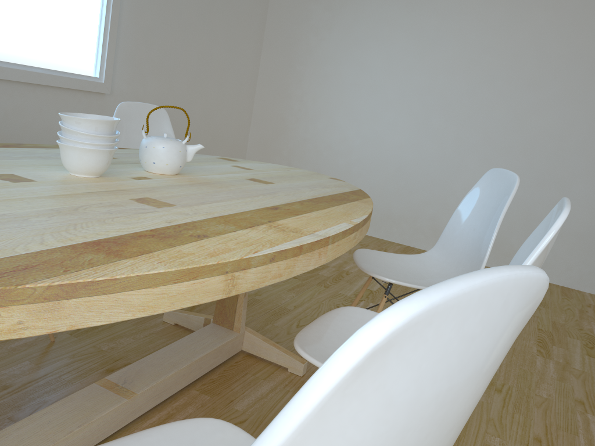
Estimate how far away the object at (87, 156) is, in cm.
136.2
